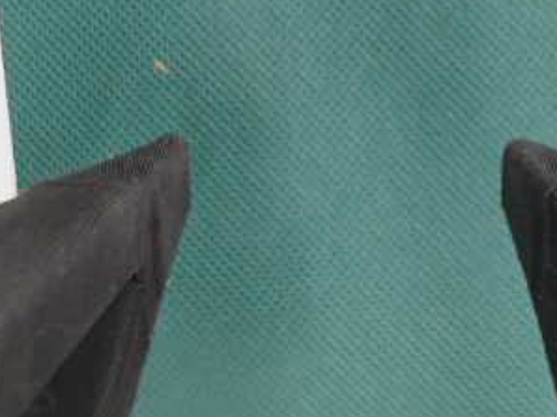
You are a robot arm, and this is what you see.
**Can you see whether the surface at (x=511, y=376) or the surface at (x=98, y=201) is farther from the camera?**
The surface at (x=511, y=376) is the more distant one.

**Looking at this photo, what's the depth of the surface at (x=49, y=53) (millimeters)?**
Close to 208 mm.

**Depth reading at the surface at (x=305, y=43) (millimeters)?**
Somewhere near 207 mm.

